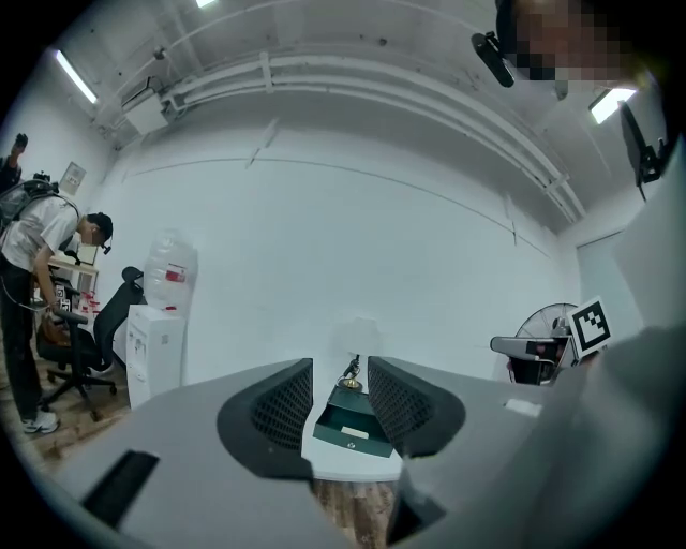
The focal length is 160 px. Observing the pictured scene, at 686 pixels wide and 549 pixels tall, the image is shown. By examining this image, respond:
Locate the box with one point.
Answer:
(359, 420)

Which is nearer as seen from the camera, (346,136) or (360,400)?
(360,400)

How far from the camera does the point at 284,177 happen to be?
44.37 inches

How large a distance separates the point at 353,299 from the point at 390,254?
15.12 inches

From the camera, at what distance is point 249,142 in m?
1.21

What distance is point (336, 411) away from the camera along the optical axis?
0.49m

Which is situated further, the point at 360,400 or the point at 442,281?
the point at 442,281

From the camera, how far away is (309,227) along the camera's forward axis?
1.04 meters

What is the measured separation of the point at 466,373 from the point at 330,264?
1.22 m

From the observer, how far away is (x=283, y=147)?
123.5cm

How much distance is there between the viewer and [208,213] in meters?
1.03

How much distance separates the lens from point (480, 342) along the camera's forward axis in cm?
92.5

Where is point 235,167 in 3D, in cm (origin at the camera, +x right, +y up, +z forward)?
(-97.6, 95.9, 113.7)

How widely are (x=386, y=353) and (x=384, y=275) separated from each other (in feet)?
1.56

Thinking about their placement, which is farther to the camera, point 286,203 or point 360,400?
point 286,203

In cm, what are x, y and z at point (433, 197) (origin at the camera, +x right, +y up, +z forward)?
(74.4, 63.9, 117.6)

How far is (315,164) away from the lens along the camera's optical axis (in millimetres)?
1172

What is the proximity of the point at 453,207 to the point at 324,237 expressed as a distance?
112.8 centimetres
